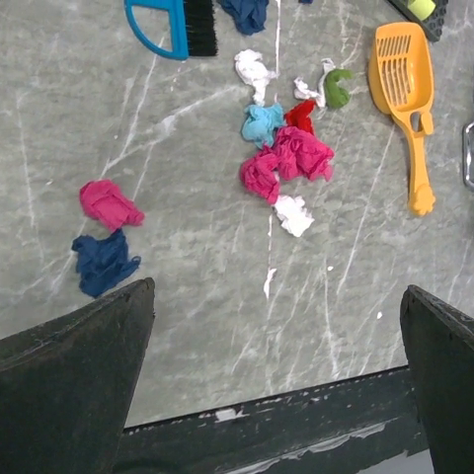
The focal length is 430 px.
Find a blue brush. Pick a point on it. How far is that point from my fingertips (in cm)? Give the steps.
Where the fingertips would meet: pixel (275, 289), depth: about 14.9 cm
Blue brush: pixel (191, 20), depth: about 38.0 cm
Forward = object depth - fingertip depth = 38.0 - 14.9 = 23.1 cm
Right of the fingertips: about -8.5 cm
Down from the fingertips: about -21.4 cm
Straight-line distance = sqrt(forward^2 + right^2 + down^2) = sqrt(23.1^2 + (-8.5)^2 + (-21.4)^2) = 32.6 cm
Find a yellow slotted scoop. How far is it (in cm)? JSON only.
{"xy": [400, 73], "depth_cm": 55.4}
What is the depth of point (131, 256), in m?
0.36
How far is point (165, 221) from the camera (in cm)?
37.5
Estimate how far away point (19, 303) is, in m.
0.31
